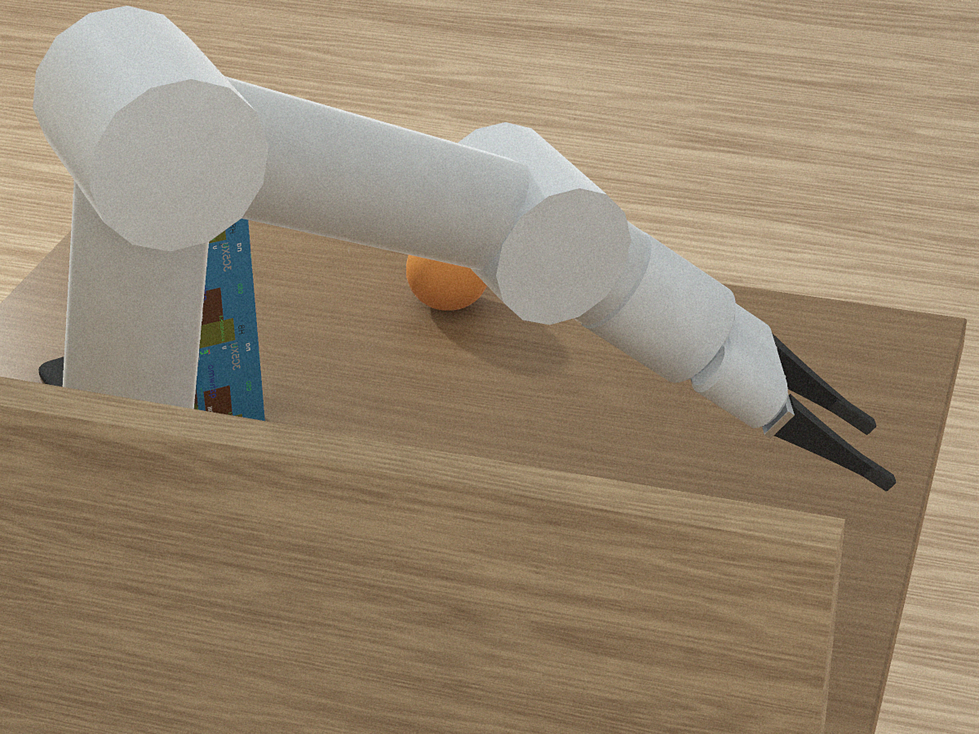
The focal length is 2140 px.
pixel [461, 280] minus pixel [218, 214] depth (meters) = 0.68
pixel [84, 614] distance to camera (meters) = 0.94
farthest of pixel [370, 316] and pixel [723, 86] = pixel [723, 86]
